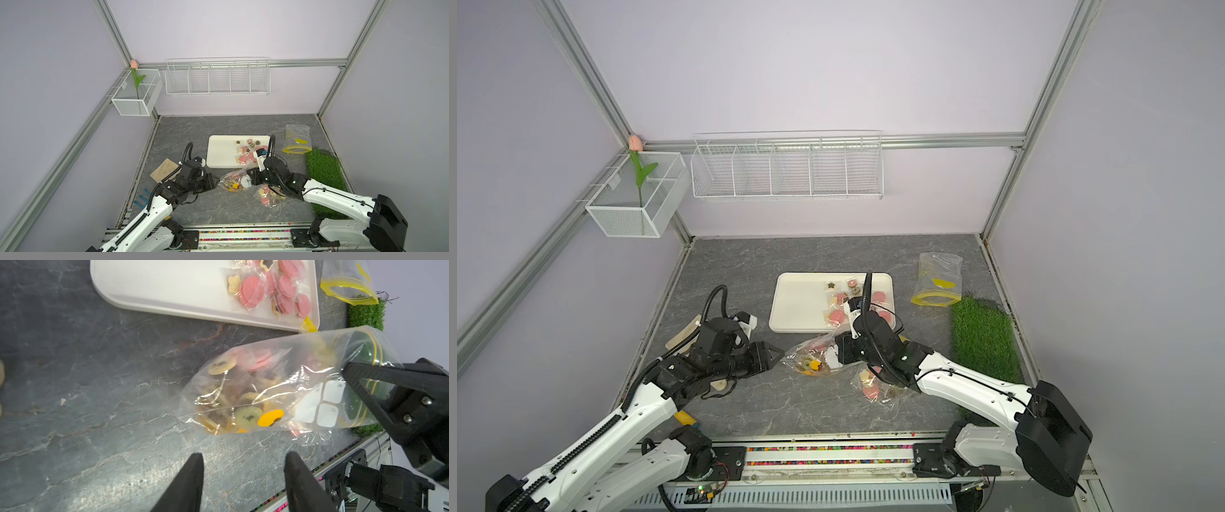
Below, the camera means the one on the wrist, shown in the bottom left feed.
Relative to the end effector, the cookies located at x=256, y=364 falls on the right.
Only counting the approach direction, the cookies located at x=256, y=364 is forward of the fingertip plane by 0.09 meters.
